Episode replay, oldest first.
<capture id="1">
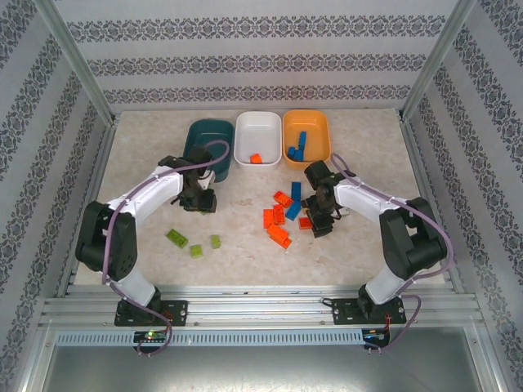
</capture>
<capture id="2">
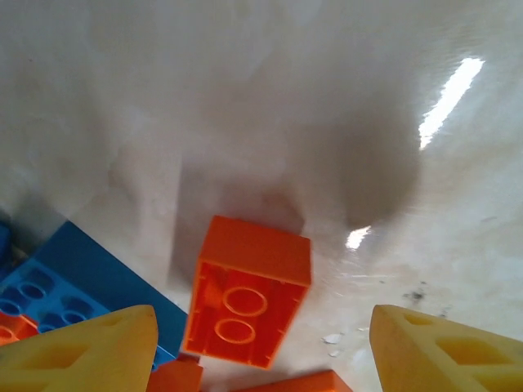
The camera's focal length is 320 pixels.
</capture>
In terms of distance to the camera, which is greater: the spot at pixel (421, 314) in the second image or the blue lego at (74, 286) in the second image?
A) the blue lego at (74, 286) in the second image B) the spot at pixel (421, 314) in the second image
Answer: A)
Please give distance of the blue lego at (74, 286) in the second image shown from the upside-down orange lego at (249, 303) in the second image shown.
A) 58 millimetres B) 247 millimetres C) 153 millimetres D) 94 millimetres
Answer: A)
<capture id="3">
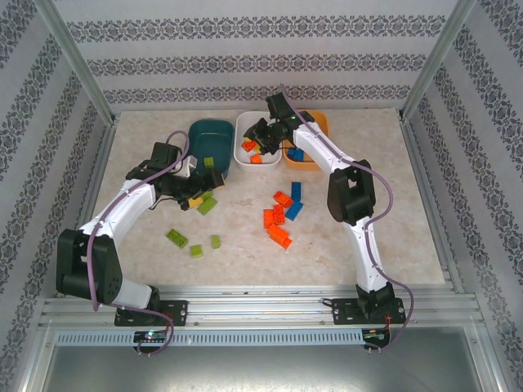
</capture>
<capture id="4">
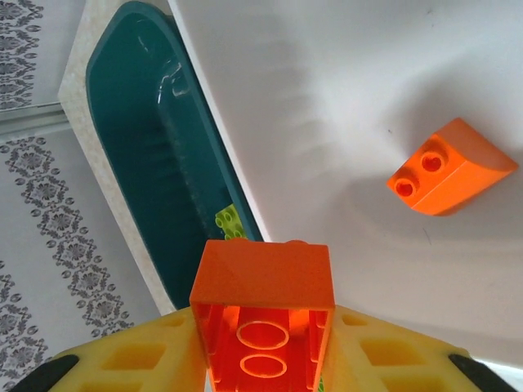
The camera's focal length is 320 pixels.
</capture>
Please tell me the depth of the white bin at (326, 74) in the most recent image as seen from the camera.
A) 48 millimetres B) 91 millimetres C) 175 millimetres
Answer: C)
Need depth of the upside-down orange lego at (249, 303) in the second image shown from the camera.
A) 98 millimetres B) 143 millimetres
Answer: A)
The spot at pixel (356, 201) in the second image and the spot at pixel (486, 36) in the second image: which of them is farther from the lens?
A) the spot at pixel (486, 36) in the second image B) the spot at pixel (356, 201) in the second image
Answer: B)
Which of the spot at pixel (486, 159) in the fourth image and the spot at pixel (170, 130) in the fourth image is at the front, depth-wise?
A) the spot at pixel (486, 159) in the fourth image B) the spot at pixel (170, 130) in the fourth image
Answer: A)
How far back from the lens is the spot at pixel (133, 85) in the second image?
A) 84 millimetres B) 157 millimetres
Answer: A)
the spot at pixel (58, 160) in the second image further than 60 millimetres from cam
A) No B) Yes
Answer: B)
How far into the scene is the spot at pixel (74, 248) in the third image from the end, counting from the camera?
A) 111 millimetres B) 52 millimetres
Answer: A)
